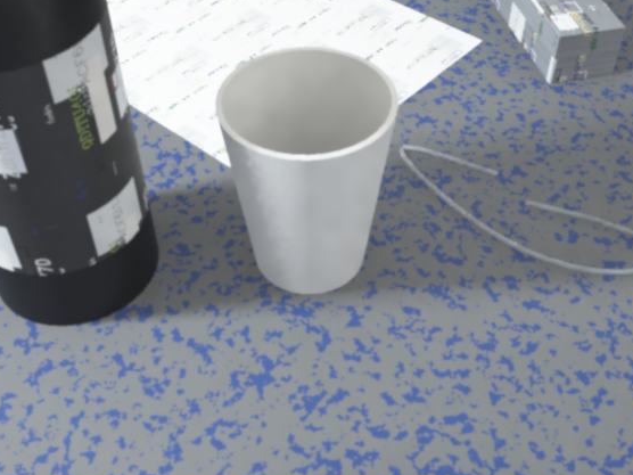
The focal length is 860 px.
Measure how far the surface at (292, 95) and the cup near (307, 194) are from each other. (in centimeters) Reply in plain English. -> 7.5 centimeters
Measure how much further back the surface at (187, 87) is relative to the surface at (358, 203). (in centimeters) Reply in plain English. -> Depth difference is 17.1 centimeters.
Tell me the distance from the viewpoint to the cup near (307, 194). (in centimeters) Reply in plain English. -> I'd say 38.2 centimeters.
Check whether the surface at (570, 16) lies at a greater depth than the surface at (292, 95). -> yep
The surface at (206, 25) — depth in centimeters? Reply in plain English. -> It's 62.2 centimeters away.
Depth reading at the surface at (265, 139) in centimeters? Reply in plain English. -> That's 44.2 centimeters.
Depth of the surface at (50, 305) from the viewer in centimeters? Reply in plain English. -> Around 42.3 centimeters.
